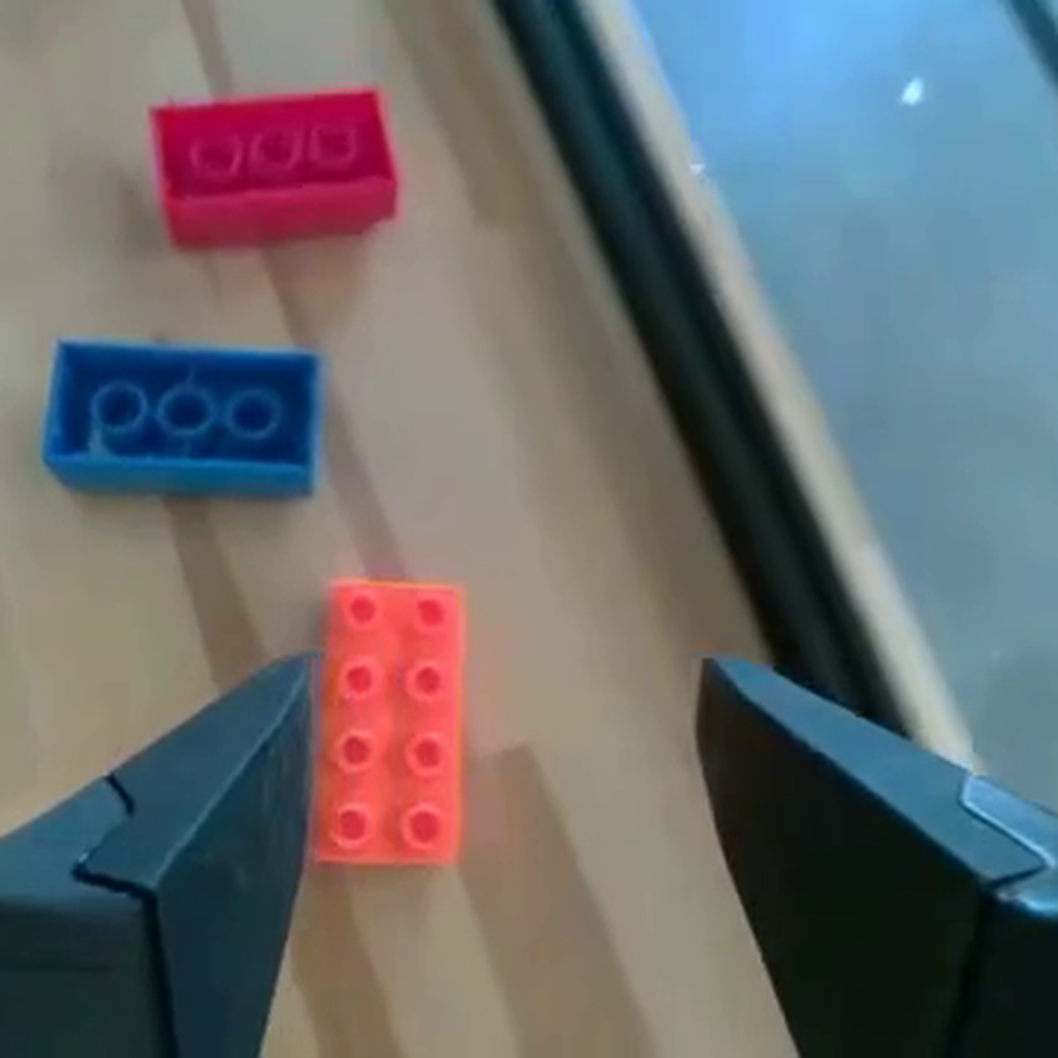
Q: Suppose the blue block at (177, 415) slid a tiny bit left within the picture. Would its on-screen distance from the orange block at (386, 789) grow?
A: Yes.
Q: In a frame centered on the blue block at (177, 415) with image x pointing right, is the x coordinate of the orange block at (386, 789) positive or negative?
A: Positive.
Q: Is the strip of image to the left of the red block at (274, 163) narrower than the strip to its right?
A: Yes.
